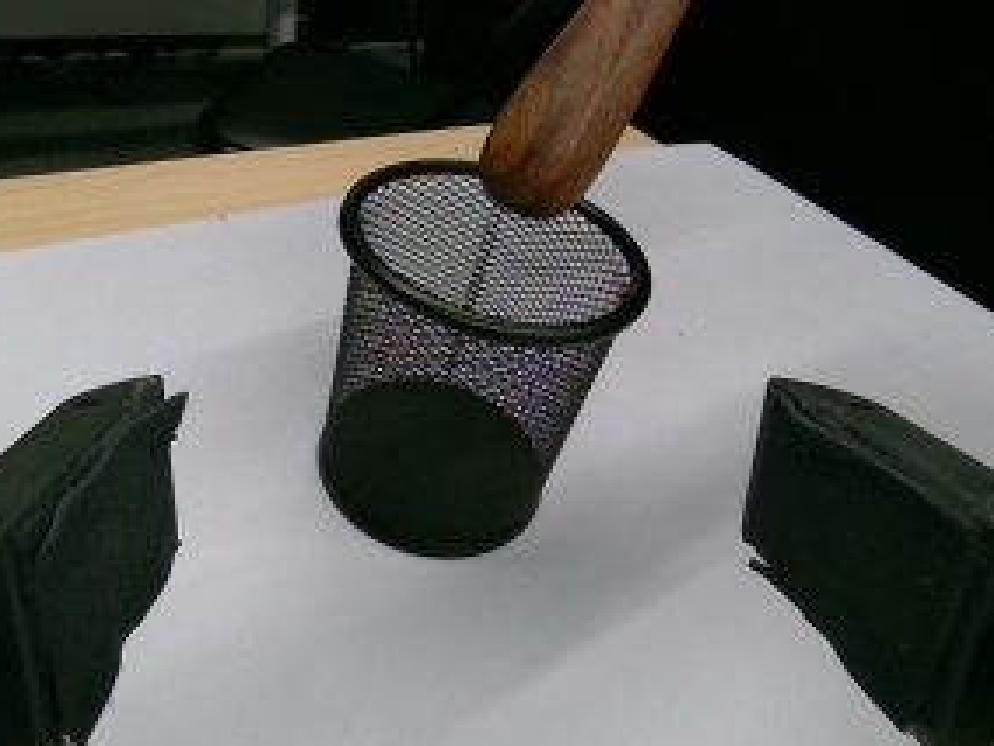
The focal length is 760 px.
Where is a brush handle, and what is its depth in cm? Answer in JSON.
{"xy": [565, 117], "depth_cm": 18.3}
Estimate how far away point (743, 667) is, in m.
0.25
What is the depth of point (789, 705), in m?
0.24
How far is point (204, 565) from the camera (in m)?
0.23
